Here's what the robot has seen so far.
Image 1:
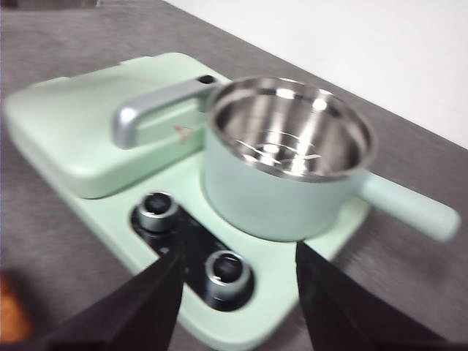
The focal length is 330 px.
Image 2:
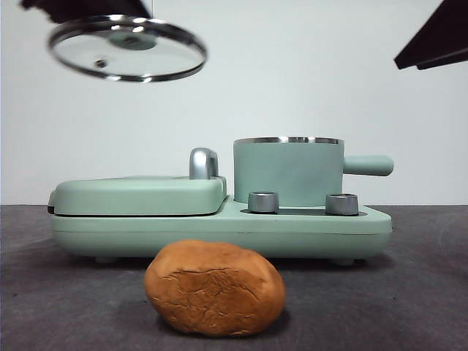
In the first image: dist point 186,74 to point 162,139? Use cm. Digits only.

14.6

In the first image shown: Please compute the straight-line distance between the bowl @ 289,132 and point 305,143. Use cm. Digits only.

2.2

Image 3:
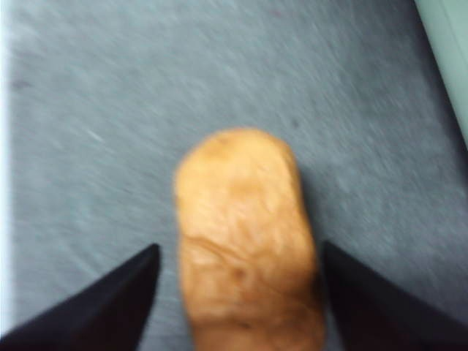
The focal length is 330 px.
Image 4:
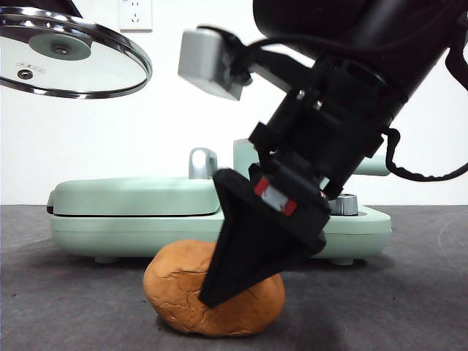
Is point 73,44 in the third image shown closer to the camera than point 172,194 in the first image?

yes

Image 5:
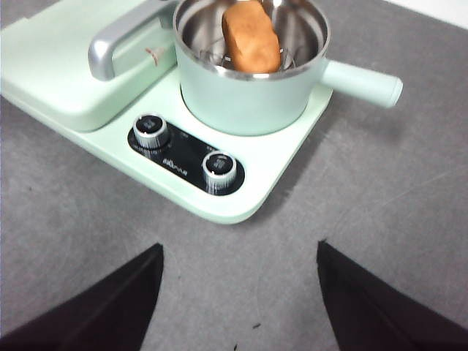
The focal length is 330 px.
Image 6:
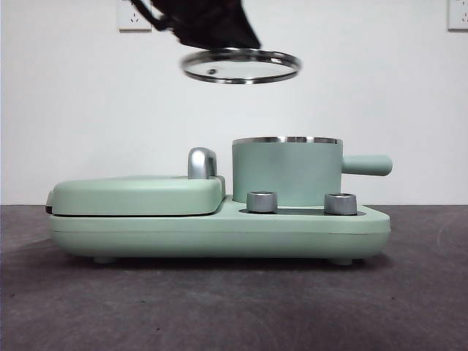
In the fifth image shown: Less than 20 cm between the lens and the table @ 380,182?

no

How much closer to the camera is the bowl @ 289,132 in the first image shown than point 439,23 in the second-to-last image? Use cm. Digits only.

23.1

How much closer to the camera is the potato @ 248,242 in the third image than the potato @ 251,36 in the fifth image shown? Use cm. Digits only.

22.2

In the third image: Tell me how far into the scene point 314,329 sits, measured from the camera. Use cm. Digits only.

10.2

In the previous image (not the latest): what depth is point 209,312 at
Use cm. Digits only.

31.4

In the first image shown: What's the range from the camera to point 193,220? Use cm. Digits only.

30.6

